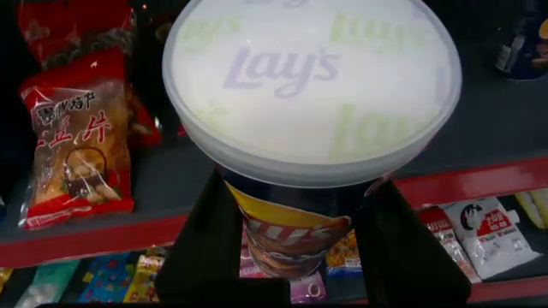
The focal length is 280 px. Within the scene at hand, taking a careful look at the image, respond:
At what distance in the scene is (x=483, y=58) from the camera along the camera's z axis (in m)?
0.46

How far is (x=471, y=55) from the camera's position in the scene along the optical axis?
467mm

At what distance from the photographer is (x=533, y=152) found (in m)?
0.32

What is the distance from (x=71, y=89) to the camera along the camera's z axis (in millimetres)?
459

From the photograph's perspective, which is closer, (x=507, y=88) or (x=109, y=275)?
(x=507, y=88)

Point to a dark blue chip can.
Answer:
[309, 94]

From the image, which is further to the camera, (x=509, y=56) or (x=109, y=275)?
(x=109, y=275)

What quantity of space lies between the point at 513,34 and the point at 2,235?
0.81 m

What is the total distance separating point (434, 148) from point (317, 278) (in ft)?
1.44

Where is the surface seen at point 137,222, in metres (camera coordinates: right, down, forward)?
(-0.186, 0.084, 0.376)

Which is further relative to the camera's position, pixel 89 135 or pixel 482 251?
pixel 482 251

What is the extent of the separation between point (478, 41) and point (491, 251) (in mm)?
452

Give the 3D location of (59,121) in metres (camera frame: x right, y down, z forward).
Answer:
(-0.348, -0.063, 0.444)

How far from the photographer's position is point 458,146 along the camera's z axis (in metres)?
0.34

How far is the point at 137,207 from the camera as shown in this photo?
397mm

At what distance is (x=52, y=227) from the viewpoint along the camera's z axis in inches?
16.05

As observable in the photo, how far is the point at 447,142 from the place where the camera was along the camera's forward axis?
35.1 centimetres

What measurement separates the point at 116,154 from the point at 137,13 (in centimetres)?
26.2
